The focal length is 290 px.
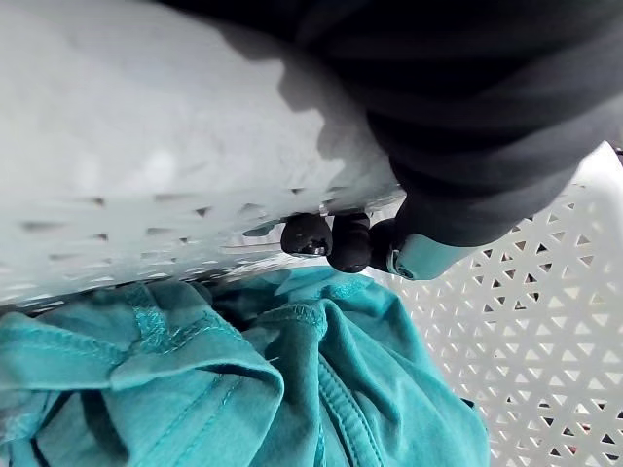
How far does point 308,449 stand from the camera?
94 mm

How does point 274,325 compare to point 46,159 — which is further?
point 274,325

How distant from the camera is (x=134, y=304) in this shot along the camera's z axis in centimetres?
10.8

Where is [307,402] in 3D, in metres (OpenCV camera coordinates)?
(-0.004, 0.055, 0.102)

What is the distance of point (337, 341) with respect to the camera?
0.129 meters

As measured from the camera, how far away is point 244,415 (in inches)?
3.62

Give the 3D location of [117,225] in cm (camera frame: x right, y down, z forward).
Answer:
(-4.4, -0.4, 6.5)

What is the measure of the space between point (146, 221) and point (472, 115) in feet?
0.230

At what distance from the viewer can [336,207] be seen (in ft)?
0.320

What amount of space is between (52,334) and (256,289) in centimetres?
8.2

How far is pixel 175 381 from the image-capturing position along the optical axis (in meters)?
0.092

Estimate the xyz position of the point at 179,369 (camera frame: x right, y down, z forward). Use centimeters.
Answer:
(-4.3, 3.9, 9.1)

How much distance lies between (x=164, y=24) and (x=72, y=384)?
99 mm

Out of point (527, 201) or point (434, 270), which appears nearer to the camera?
point (527, 201)

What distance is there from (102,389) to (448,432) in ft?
0.422

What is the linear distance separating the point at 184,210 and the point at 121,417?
0.064m

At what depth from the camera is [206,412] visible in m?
0.090

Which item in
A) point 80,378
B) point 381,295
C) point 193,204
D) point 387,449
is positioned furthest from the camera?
point 381,295

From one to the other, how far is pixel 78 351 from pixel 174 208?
0.067 meters

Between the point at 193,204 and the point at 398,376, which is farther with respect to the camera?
the point at 398,376

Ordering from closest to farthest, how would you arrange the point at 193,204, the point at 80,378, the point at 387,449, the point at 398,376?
the point at 193,204 → the point at 80,378 → the point at 387,449 → the point at 398,376

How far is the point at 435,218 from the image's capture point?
7.8 cm

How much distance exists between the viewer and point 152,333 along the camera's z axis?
0.102m
